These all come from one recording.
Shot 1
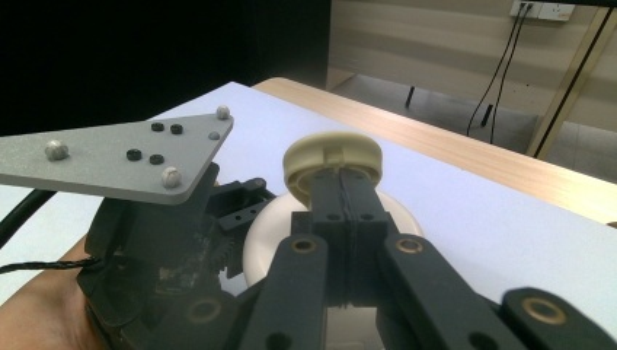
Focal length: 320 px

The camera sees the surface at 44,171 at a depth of 8.7 cm.
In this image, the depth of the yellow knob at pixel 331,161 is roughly 10.6 cm.
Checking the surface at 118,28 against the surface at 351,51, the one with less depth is the surface at 118,28.
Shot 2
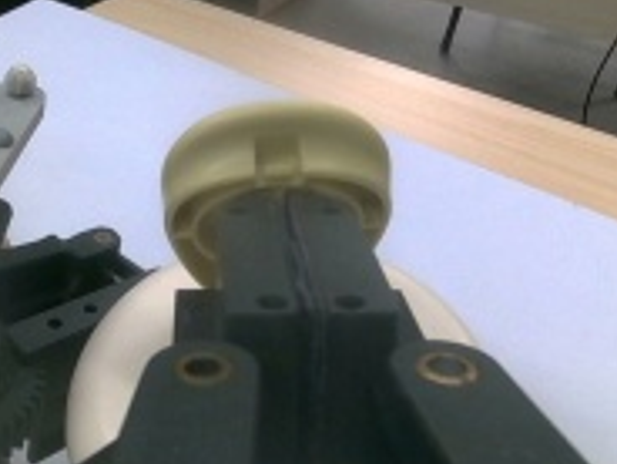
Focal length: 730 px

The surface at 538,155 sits 41.9 cm from the camera.
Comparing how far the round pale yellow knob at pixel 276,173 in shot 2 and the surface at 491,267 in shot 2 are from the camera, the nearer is the round pale yellow knob at pixel 276,173 in shot 2.
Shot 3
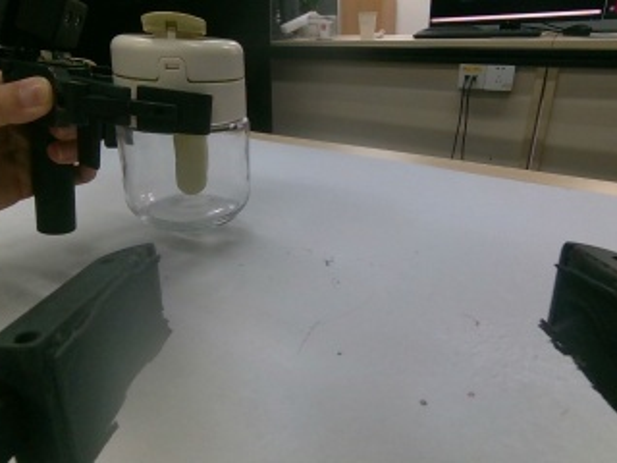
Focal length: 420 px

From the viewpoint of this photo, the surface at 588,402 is 17.4 cm away.
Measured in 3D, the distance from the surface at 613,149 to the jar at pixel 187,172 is 143.4 cm.
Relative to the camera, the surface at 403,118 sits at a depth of 154.5 cm.
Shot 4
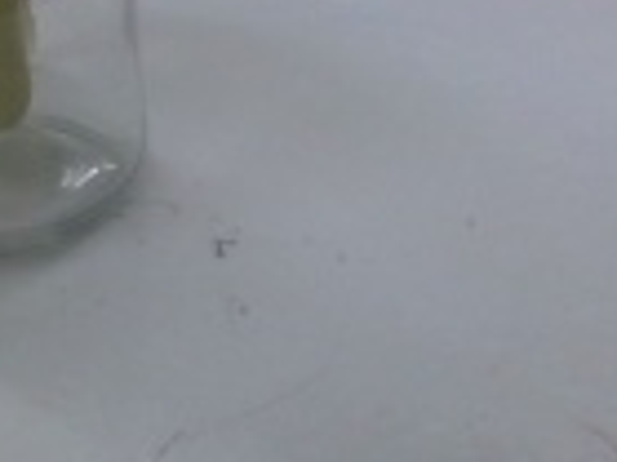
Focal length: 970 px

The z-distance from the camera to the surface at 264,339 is 21.2 cm.
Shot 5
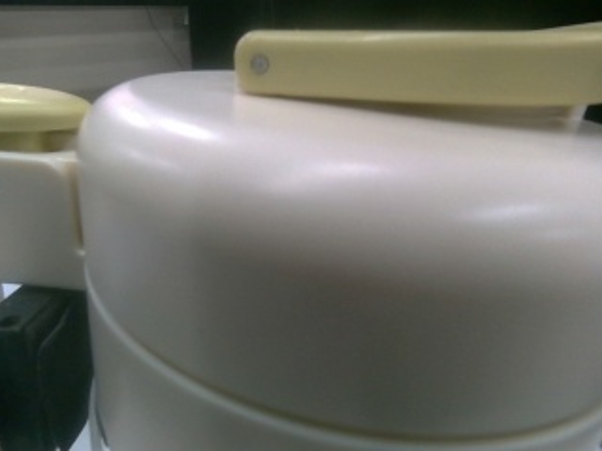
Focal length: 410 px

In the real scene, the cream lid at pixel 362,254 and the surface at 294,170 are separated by 1.1 cm, point to point.
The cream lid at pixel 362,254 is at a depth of 3.9 cm.
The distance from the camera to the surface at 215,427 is 4.9 cm.
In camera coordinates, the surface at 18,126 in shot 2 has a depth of 11.9 cm.
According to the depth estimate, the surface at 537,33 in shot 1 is 109.2 cm from the camera.
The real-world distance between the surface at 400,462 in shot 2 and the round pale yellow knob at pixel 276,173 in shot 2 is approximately 5.3 cm.
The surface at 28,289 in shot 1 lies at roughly 13.4 cm from the camera.
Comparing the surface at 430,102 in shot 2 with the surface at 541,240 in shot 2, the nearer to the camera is the surface at 541,240 in shot 2.
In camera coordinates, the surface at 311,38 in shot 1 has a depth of 113.8 cm.
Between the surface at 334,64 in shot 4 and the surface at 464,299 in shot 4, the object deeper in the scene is the surface at 334,64 in shot 4.
